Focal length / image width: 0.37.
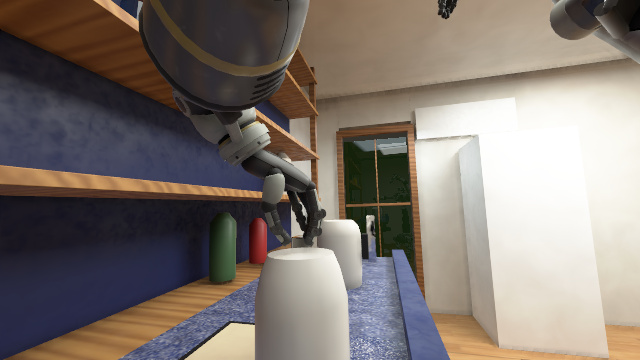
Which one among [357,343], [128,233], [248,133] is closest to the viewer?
[248,133]

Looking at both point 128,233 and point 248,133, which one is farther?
point 128,233

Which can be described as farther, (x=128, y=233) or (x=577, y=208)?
(x=577, y=208)

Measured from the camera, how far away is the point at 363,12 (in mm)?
1909

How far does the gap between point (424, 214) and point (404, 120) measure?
3.830 ft

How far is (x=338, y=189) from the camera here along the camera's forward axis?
10.542ft

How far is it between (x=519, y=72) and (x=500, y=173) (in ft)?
4.828

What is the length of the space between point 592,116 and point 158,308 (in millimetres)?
4011

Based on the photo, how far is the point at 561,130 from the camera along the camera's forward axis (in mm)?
2172

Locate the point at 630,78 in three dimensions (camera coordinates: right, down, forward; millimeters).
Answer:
(3212, -1050, 2618)

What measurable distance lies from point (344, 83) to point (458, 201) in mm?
1907

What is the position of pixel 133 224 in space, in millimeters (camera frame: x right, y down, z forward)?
(-620, 148, 842)

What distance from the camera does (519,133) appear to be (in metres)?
2.246

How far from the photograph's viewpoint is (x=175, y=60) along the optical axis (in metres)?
0.178

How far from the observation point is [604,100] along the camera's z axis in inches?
104.52

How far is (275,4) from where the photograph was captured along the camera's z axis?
5.78 inches

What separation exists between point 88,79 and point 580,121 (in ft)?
13.023

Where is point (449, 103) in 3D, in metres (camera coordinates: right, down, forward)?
(1.547, -0.914, 3.024)

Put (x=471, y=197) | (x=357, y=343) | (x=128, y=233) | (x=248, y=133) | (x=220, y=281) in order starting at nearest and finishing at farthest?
(x=248, y=133)
(x=357, y=343)
(x=128, y=233)
(x=220, y=281)
(x=471, y=197)

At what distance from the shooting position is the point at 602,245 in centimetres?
254.6

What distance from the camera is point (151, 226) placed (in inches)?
35.69

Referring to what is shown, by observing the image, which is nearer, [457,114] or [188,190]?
[188,190]

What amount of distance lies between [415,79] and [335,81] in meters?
0.938
